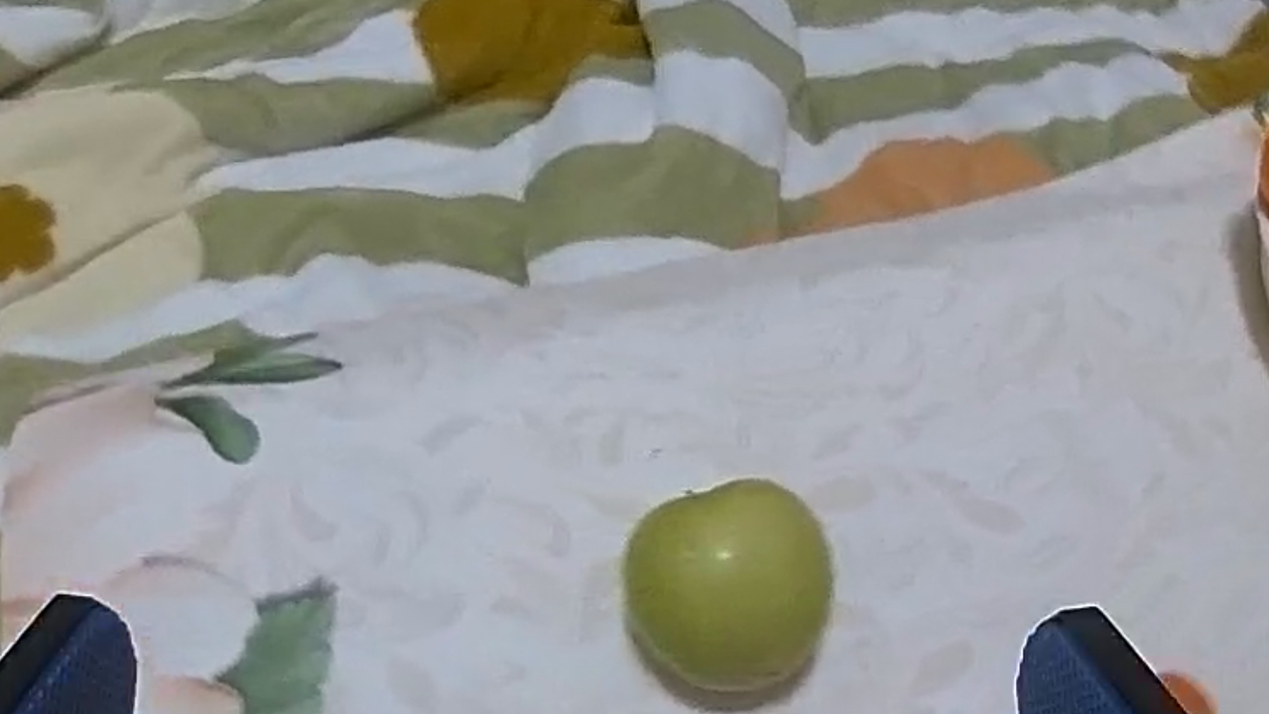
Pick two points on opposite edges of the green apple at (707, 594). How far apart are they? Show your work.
Actual size ≈ 5.3 cm
Edges: (622, 594), (832, 594)
Apparent size = 832 − 622 = 210 px
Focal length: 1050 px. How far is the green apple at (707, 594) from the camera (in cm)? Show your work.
Depth = focal length × actual size ÷ apparent size = 1050 × 5.3 ÷ 210 = 26.5 cm
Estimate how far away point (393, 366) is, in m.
0.341
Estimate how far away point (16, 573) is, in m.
0.282
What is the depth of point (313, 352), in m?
0.350
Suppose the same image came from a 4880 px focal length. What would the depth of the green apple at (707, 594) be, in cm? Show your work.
Depth = focal length × actual size ÷ apparent size = 4880 × 5.3 ÷ 210 = 123.2 cm
